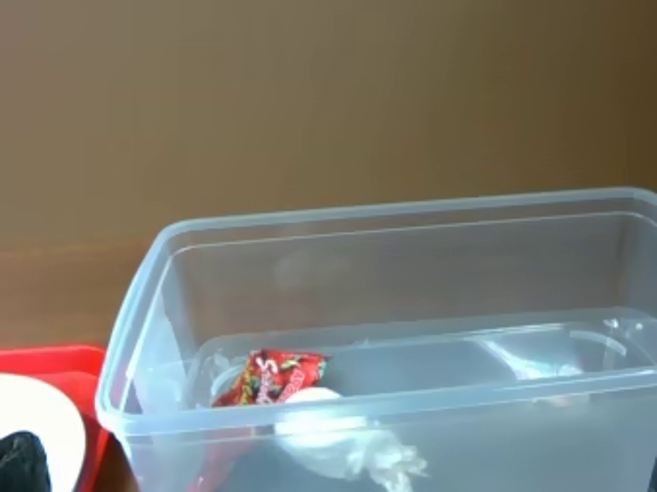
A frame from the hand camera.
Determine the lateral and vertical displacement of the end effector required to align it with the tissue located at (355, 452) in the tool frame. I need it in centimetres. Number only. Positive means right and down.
0.2, 10.8
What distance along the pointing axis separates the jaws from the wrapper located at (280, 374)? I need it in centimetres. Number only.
24.5
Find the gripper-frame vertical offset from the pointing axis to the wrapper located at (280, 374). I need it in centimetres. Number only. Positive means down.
16.9
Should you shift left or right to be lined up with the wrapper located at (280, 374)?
left
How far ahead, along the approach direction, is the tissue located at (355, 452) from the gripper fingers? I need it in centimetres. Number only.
11.6
